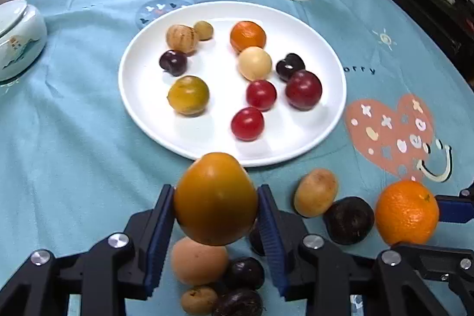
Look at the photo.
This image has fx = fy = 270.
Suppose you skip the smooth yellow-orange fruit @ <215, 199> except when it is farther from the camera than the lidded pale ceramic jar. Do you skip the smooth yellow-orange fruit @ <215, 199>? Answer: yes
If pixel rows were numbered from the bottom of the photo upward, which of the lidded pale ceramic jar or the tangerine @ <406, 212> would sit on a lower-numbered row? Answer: the tangerine
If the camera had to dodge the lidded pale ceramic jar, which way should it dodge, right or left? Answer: right
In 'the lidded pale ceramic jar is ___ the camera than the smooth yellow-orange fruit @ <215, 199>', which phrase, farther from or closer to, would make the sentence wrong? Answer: closer to
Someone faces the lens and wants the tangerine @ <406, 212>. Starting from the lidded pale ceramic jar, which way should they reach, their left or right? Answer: left
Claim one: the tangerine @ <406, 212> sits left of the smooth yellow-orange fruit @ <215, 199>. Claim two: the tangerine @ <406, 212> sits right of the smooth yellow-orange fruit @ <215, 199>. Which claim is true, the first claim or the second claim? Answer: the second claim
